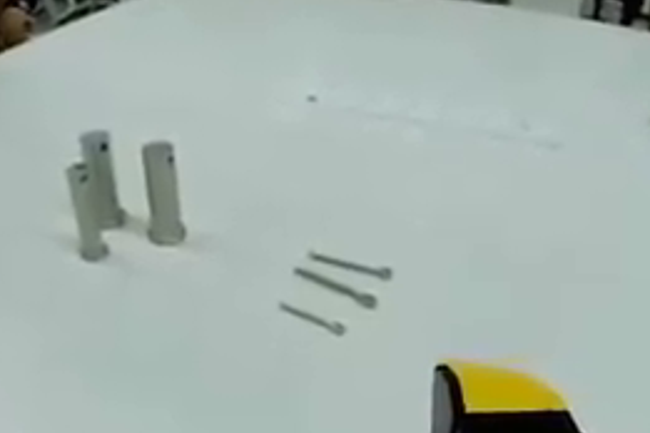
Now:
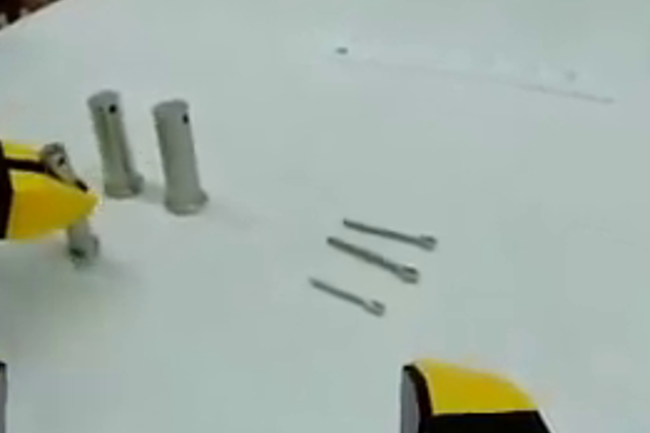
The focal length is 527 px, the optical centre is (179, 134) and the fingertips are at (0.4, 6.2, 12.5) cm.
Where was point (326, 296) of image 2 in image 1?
[294, 318]
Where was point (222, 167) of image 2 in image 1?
[202, 202]
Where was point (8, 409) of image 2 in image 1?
out of view
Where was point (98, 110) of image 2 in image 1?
[90, 148]
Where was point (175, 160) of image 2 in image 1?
[159, 196]
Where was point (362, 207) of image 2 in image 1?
[327, 240]
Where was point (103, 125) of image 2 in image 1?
[94, 162]
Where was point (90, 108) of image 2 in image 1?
[82, 145]
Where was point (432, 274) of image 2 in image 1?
[388, 300]
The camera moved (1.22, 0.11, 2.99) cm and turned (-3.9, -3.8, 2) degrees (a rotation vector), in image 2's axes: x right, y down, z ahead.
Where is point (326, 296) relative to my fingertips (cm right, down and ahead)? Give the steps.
Same point in image 1: (294, 318)
Lens distortion: too large to triangulate
Depth by eye ≈ 23.3 cm
Right of the camera ≈ 6.9 cm
Down from the camera ≈ 7.6 cm
Offset = (right, down, depth) - fingertips = (6.9, 7.6, 23.3) - (0.4, 6.2, 12.5) = (6.5, 1.4, 10.8) cm
Would the fingertips close on that exact spot? no
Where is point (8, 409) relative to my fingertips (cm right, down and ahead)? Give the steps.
Same point in image 1: out of view, so can't triangulate
Depth by eye ≈ 19.7 cm
Right of the camera ≈ -7.4 cm
Down from the camera ≈ 11.9 cm
Offset = (right, down, depth) - fingertips = (-7.4, 11.9, 19.7) - (0.4, 6.2, 12.5) = (-7.8, 5.7, 7.2) cm
Would the fingertips close on that exact spot? no
